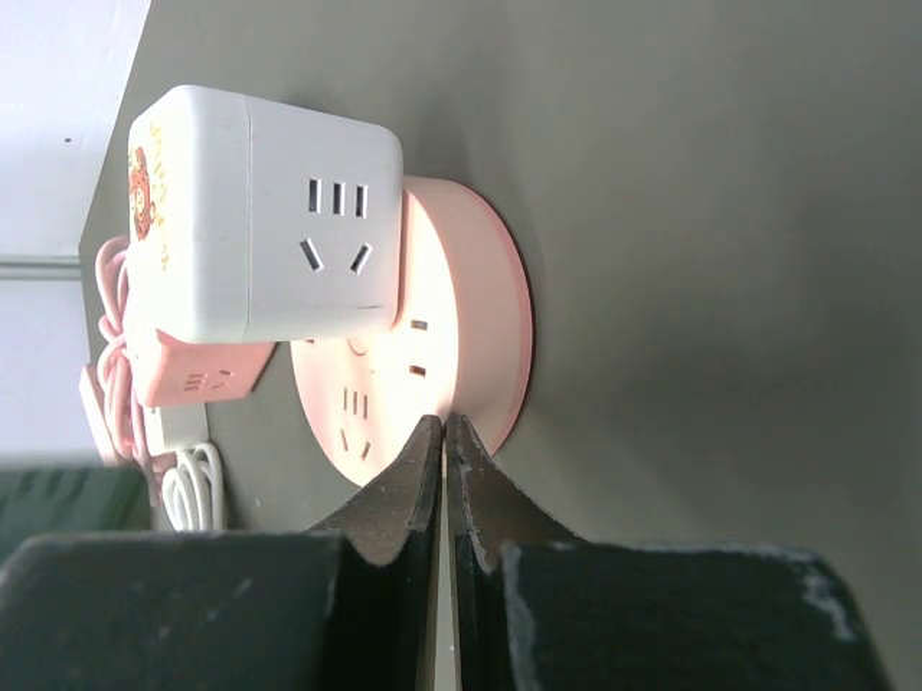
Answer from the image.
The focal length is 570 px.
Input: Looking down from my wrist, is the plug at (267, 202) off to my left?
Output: yep
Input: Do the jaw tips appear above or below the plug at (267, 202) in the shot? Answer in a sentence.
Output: The jaw tips appear below the plug at (267, 202) in the shot.
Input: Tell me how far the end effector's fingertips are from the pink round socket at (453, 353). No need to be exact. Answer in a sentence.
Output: The distance separating the pink round socket at (453, 353) from the fingertips is 20 millimeters.
